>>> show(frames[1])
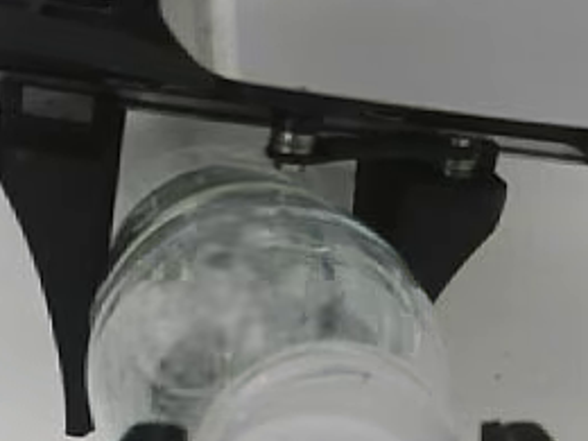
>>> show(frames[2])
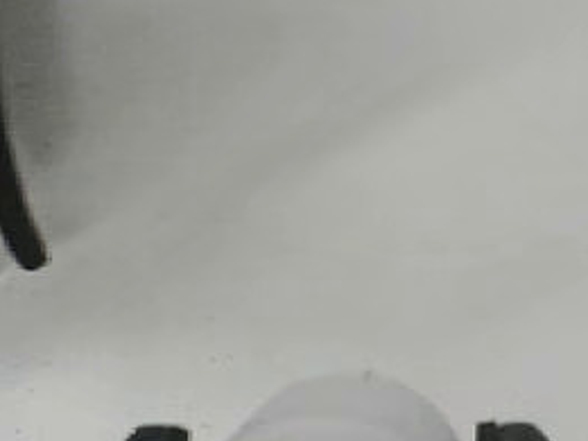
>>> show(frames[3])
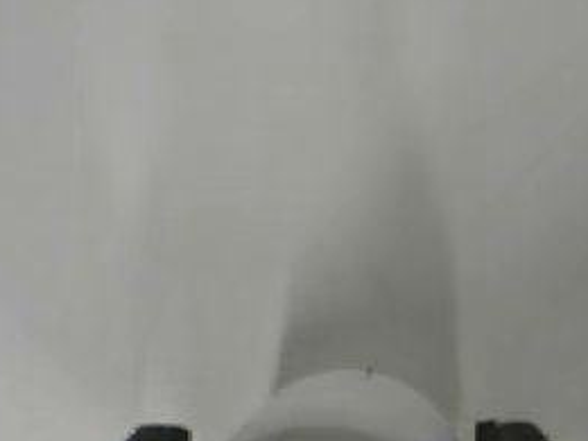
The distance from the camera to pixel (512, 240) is 130 millimeters.
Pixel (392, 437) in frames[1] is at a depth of 112 millimeters.
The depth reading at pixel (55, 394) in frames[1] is 304 millimeters.
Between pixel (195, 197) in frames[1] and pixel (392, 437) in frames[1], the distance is 118 millimeters.
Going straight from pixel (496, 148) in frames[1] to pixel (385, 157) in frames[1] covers 28 millimeters.
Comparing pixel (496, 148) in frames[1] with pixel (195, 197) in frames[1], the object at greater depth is pixel (496, 148) in frames[1].
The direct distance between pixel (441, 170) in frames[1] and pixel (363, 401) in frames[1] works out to 139 millimeters.
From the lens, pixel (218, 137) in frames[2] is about 319 millimeters away.
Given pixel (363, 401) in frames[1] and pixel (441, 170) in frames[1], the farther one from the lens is pixel (441, 170) in frames[1].
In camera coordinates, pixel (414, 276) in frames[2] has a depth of 329 millimeters.
